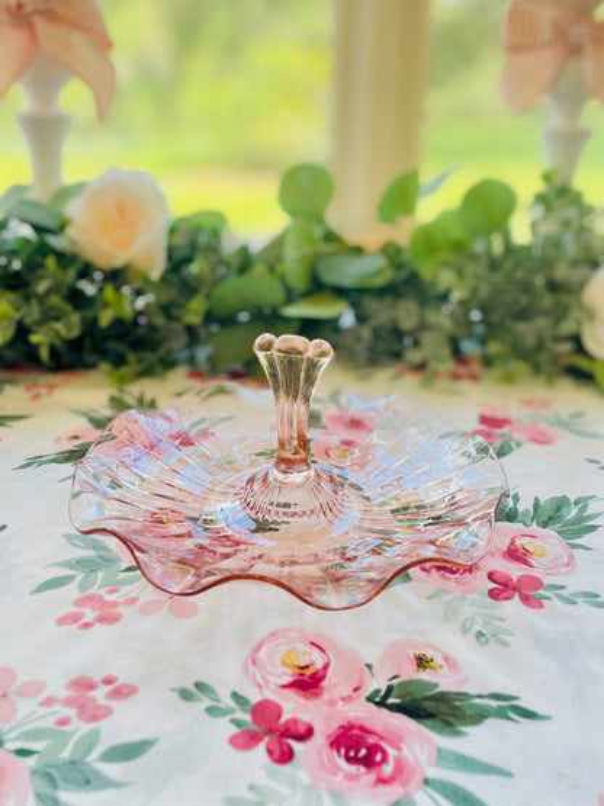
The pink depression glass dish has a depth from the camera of eight hundred ninety millimetres.
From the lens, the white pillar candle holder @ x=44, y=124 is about one thousand two hundred fifty-seven millimetres away.
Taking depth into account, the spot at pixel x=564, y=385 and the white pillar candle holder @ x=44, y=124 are five hundred twenty-seven millimetres apart.
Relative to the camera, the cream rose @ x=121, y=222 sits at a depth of one thousand one hundred fifty-six millimetres.
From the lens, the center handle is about eight hundred eighty-seven millimetres away.
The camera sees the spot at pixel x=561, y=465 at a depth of one thousand twenty-nine millimetres.
